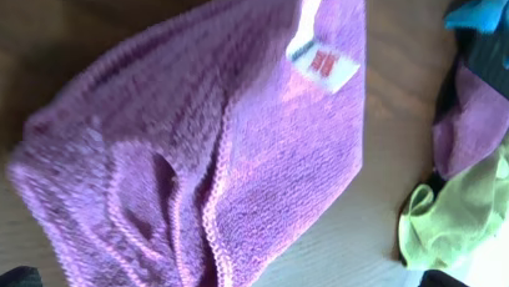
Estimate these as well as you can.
> If the photo were rotated a quarter turn counterclockwise, would the lime-green cloth near (450, 221) end up nearer the top or bottom?
top
> Assuming x increases rightward, does the lime-green cloth near (450, 221) have a larger x-coordinate than the image's centre pixel?
yes
